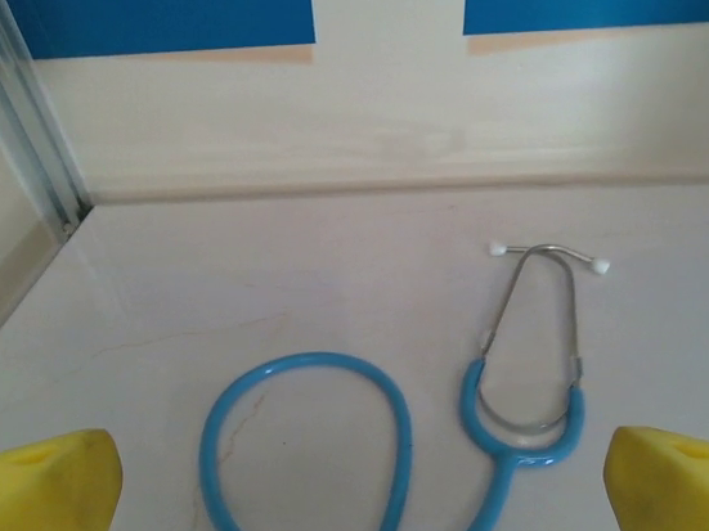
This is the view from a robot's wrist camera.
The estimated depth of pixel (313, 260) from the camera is 0.403 m.
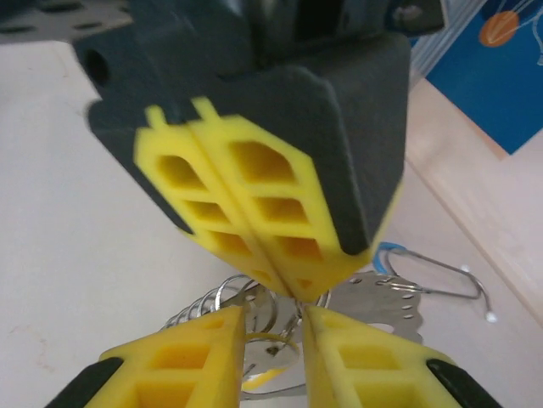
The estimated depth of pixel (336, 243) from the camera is 0.061 m.
